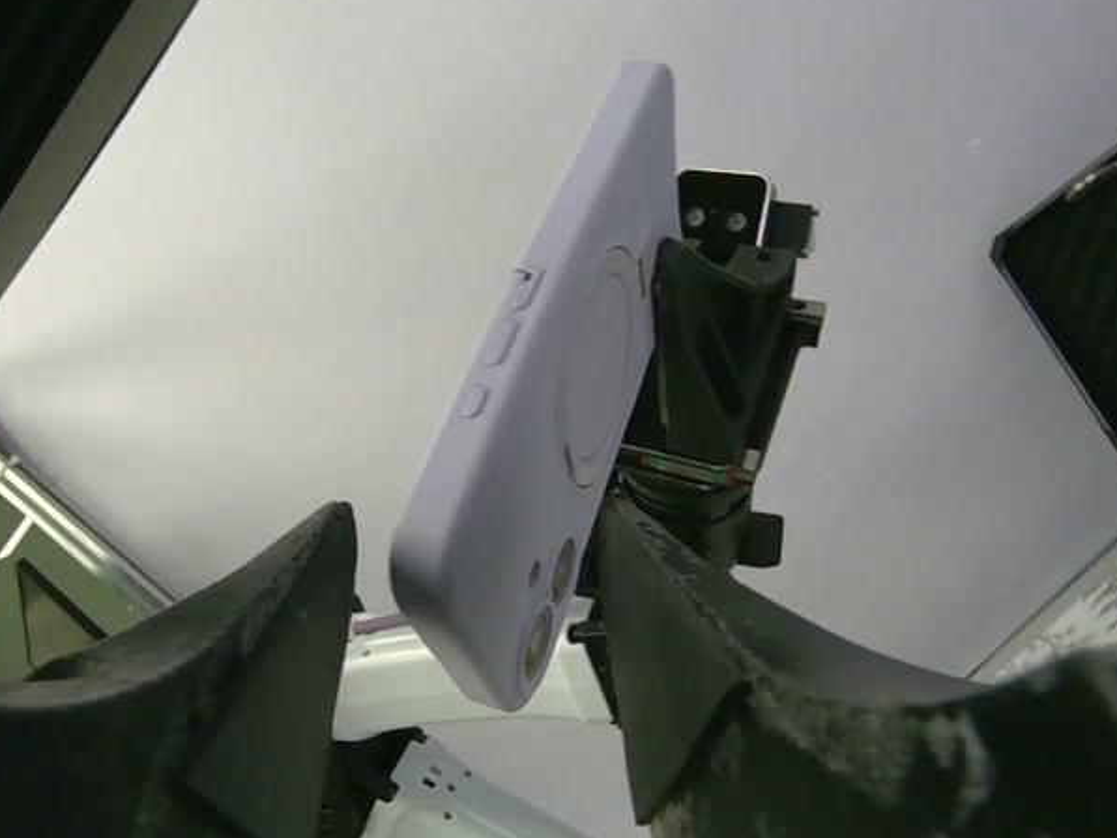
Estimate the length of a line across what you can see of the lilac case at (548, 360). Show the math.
Physical size: about 14.9 cm
Opposite edges: (449, 673), (644, 63)
Apparent size = sqrt((644 - 449)^2 + (673 - 63)^2) = 640 px
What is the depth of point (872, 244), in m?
0.701
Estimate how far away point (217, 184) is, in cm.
79.0
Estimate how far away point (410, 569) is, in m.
0.139
